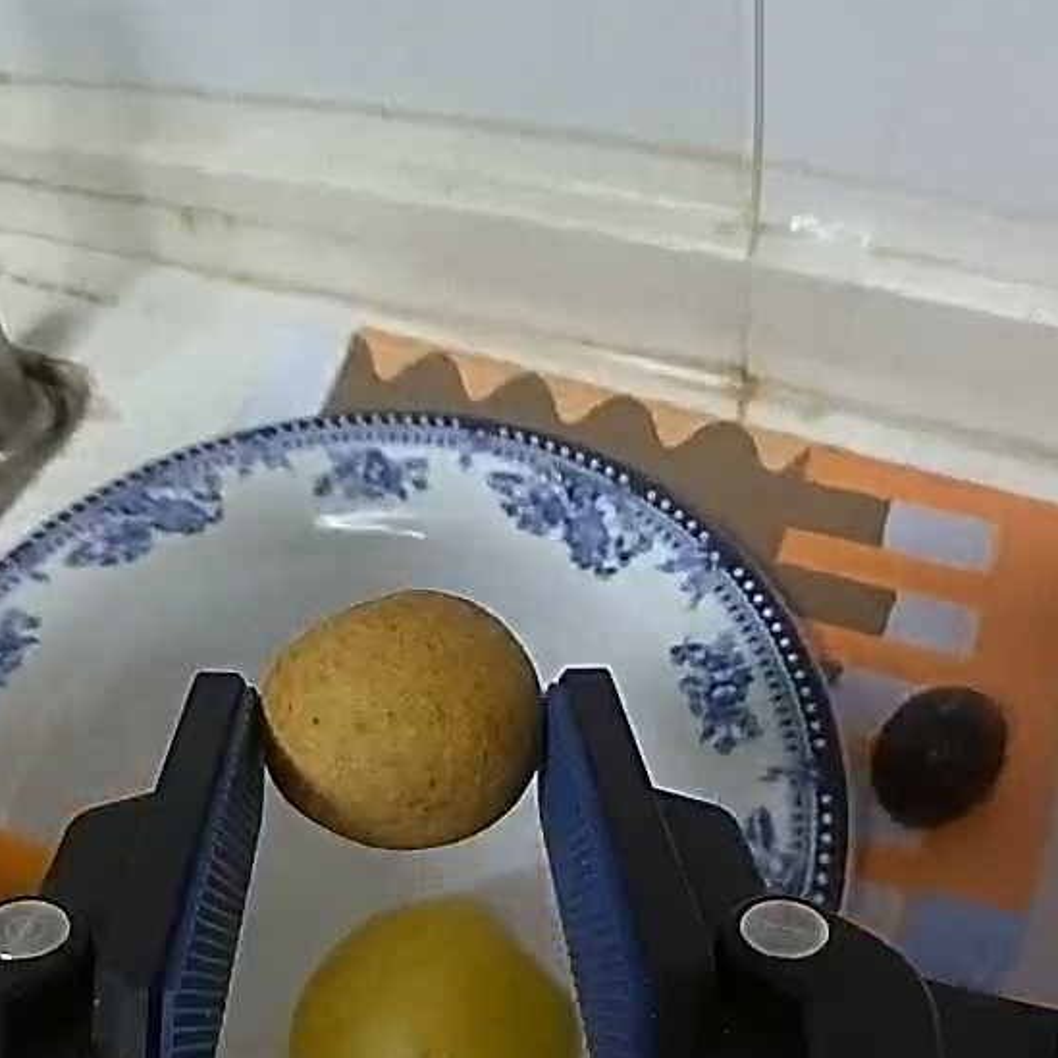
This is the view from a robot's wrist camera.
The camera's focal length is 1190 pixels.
(1) Between the yellow fruit @ [407, 708] and the yellow-green fruit @ [430, 1047], which one is actually bigger?
Solution: the yellow-green fruit
(2) quick one: does the yellow fruit @ [407, 708] move right or left to get to the blue-patterned white plate @ [238, 542]?
Solution: left
(3) If you start at the yellow fruit @ [407, 708] and move toward the yellow-green fruit @ [430, 1047] in the picture, do you go down or up?
Solution: down
(4) The yellow-green fruit @ [430, 1047] stays where it is. Does the blue-patterned white plate @ [238, 542] need to move up or down in the image to get there?
Solution: down
